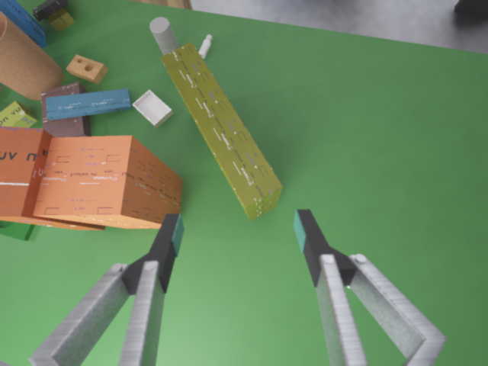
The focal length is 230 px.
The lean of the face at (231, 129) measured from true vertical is 90°.
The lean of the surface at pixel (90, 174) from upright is 90°.
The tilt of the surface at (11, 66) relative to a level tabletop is 89°.
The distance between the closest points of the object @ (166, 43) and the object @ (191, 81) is 12.8 cm.
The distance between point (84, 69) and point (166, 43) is 21.2 cm.
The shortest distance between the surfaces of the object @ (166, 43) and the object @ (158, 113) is 8.0 cm.
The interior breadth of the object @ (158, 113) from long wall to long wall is 4.4 cm.
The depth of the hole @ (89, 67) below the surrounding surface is 1.0 cm.
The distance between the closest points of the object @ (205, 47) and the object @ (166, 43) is 3.5 cm.
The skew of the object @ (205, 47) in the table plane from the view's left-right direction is 72°.
